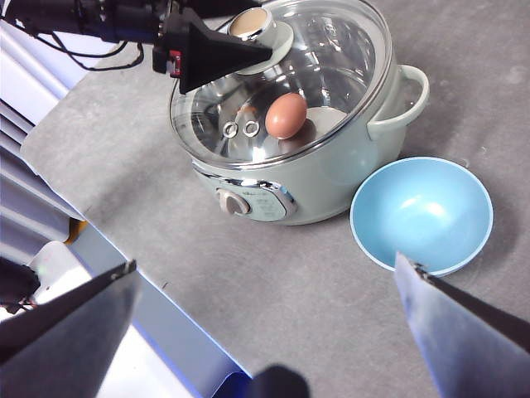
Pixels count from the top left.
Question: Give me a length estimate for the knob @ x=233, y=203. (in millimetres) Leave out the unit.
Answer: 35

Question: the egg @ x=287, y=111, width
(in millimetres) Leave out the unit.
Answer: 56

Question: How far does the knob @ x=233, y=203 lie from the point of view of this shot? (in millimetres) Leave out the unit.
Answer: 378

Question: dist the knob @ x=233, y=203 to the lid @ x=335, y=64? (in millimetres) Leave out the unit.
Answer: 207

